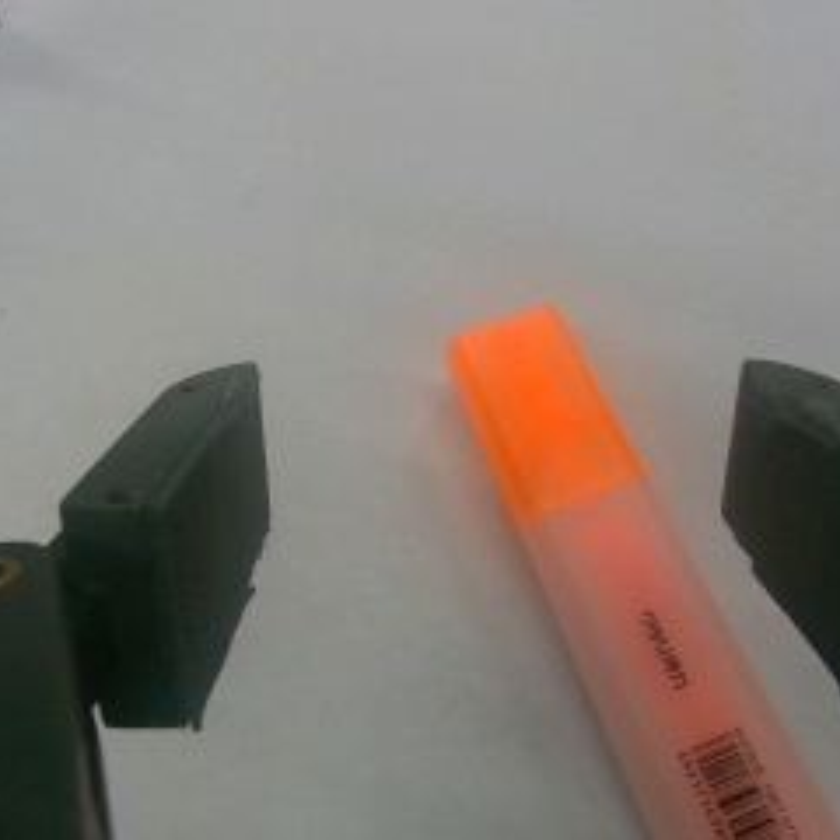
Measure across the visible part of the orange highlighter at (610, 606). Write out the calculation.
True size ≈ 2.4 cm
Edges: (561, 633), (691, 563)
Size in the image = √((691 − 561)² + (633 − 563)²) = 148 px
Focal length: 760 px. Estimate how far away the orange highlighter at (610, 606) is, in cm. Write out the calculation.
Distance = focal length × true size ÷ size in the image = 760 × 2.4 ÷ 148 = 12.3 cm
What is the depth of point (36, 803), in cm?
4.7
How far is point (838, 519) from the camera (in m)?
0.08
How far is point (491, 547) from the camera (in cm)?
14.2
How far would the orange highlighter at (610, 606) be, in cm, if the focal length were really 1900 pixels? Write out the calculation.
Distance = focal length × true size ÷ size in the image = 1900 × 2.4 ÷ 148 = 30.8 cm
